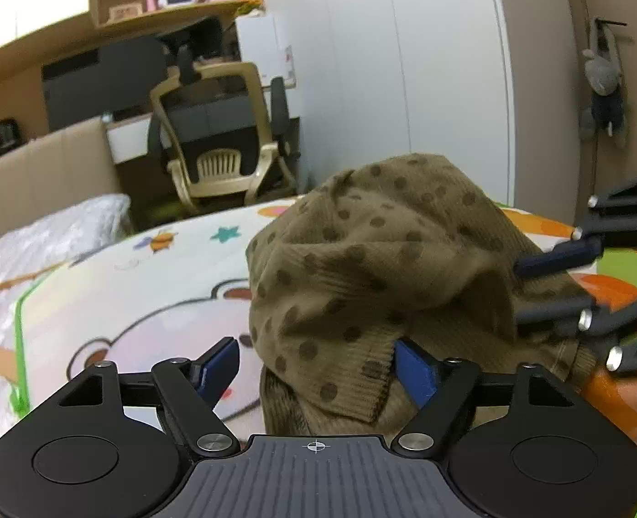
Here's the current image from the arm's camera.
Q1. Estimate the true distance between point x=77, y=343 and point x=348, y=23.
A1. As the crow flies, point x=77, y=343 to point x=348, y=23 is 51.3 inches.

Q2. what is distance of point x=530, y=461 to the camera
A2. The distance from the camera to point x=530, y=461 comes out to 1.9 inches.

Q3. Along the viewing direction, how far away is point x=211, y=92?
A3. The depth of point x=211, y=92 is 52.8 inches.

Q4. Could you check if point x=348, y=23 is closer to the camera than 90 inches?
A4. yes

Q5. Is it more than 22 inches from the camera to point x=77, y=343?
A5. no

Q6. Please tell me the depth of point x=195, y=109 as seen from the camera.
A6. The range from the camera to point x=195, y=109 is 53.8 inches.

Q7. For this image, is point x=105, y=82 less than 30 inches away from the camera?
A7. no

